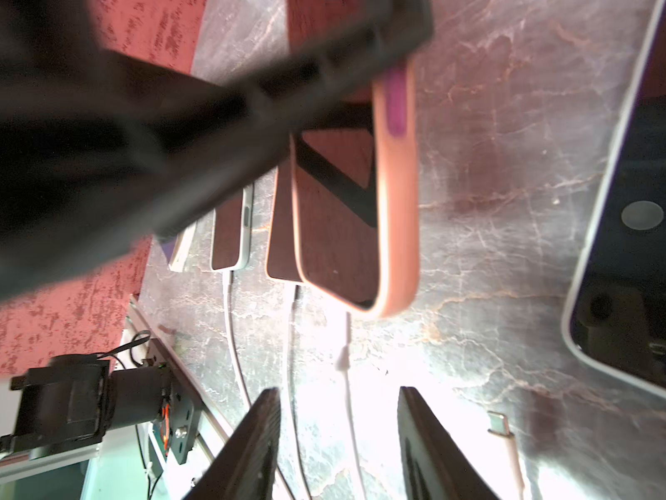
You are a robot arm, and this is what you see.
Robot self-check: advance 10 inches in gripper direction; still short of the phone seen at (232, 261)?
Options: Yes | No
Answer: No
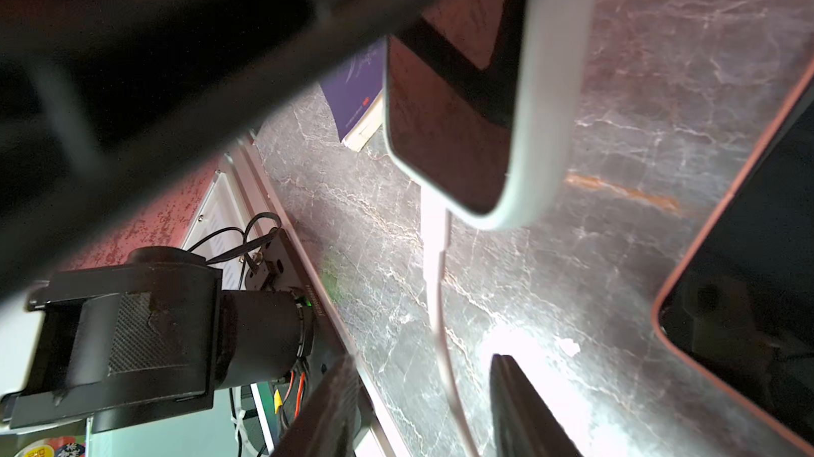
Robot self-check: advance 2 inches in gripper direction; still short of the phone seen at (782, 305)?
Options: No | Yes
Answer: No
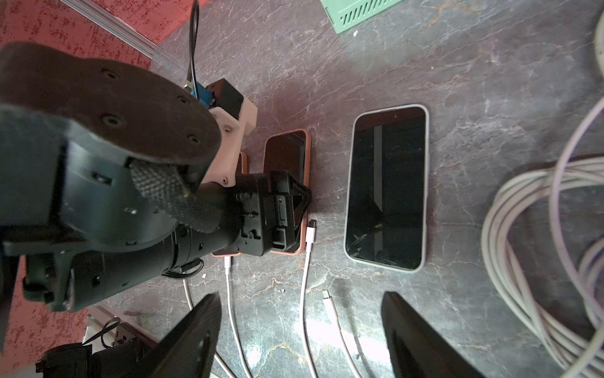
Robot self-check: advance 1.6 inches in gripper direction; still short of the phone seen at (384, 234)?
Options: Yes | No
Answer: Yes
